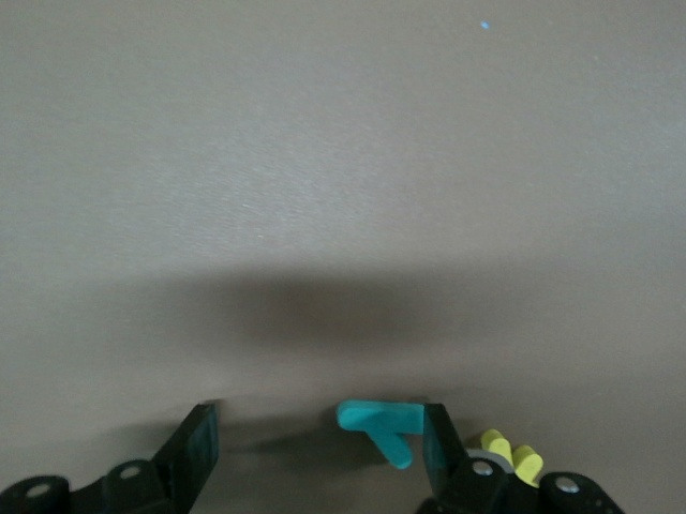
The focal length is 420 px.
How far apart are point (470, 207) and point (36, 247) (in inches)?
6.17

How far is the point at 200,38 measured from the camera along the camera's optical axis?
0.146 m

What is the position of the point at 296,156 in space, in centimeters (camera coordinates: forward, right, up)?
(15.1, -1.8, 3.8)

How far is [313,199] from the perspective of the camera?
0.153 m

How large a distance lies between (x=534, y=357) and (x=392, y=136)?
103 millimetres

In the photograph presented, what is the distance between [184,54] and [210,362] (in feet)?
0.363

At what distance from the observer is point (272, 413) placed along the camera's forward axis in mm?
154

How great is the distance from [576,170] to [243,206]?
129mm

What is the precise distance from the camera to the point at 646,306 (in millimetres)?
169

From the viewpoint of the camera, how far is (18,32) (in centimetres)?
14.0

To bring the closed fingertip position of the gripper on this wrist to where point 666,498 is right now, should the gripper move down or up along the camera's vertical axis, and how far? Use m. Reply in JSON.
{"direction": "down", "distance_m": 0.037}

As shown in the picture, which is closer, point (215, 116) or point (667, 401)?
point (215, 116)

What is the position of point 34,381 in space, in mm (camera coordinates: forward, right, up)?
(145, -110, -42)

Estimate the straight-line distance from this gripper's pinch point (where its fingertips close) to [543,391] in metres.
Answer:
0.090

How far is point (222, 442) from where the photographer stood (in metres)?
0.153

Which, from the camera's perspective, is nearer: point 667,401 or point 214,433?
point 214,433

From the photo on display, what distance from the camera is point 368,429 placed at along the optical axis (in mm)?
151

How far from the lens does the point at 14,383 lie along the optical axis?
14.4 cm

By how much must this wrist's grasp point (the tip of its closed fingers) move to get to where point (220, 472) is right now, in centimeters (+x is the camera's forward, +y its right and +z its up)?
(-1.1, -3.7, -1.6)

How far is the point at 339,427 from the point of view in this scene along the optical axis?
0.515 ft

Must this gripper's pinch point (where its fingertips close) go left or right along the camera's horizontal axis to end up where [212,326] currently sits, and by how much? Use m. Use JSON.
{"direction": "left", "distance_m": 0.038}

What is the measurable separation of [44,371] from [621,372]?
0.220 metres

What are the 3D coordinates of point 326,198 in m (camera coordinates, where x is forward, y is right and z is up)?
(0.153, -0.007, 0.023)

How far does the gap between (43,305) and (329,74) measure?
0.430 ft
